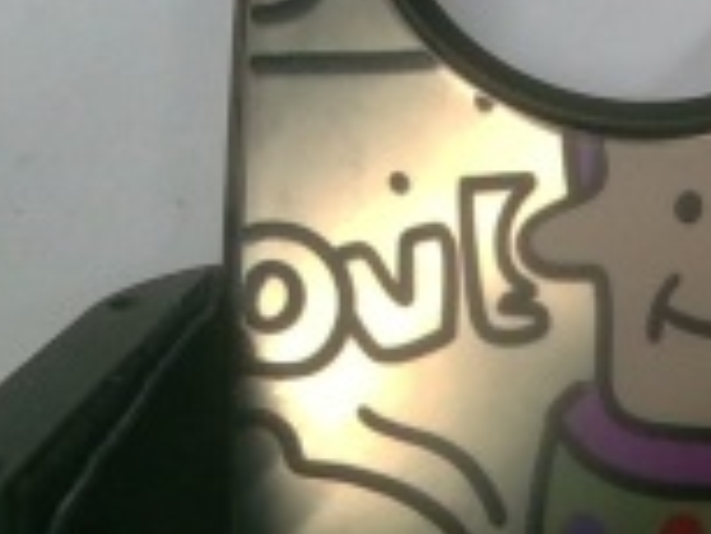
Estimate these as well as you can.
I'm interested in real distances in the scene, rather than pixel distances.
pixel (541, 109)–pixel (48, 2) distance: 6 centimeters
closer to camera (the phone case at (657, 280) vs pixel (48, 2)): the phone case at (657, 280)
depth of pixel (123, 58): 12 centimeters
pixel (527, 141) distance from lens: 9 centimeters
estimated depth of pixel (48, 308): 11 centimeters
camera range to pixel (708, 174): 8 centimeters
